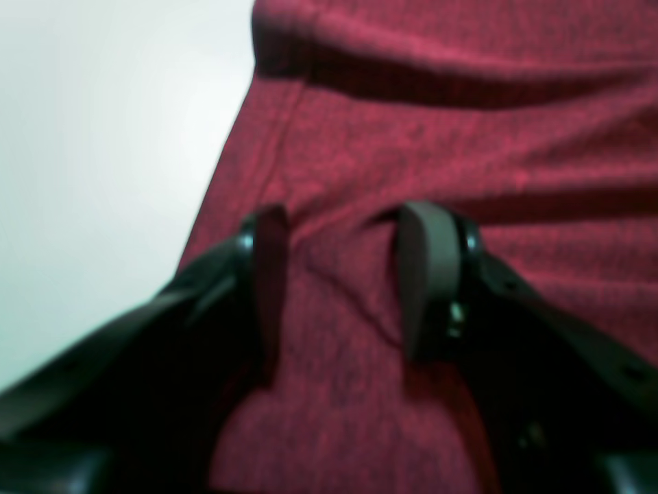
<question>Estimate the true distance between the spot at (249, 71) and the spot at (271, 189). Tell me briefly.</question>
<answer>The 3D distance between the spot at (249, 71) and the spot at (271, 189) comes to 2.0 in.</answer>
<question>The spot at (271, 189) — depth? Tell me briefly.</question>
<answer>The estimated depth of the spot at (271, 189) from the camera is 5.1 in.</answer>
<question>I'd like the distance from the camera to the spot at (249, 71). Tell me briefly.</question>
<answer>The range from the camera to the spot at (249, 71) is 5.7 in.</answer>
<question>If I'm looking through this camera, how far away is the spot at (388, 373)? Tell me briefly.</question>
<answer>From the viewpoint of this photo, the spot at (388, 373) is 4.4 in away.</answer>
